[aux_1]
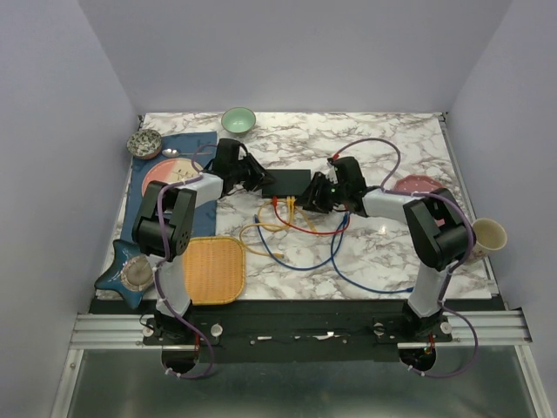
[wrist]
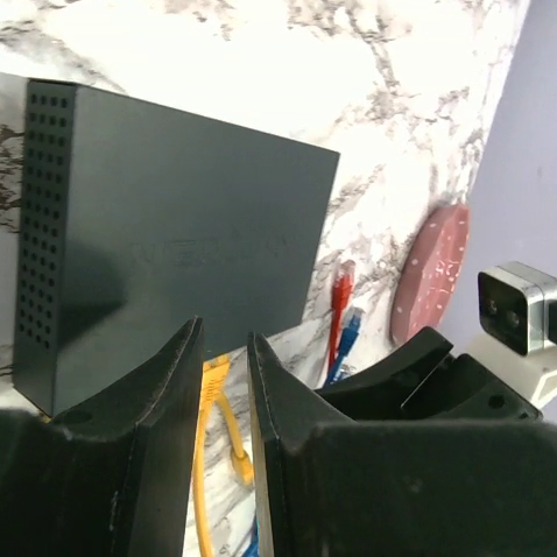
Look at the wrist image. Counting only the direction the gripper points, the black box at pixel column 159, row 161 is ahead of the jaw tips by 4 centimetres.
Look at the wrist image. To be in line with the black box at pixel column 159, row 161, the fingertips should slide 2 centimetres left.
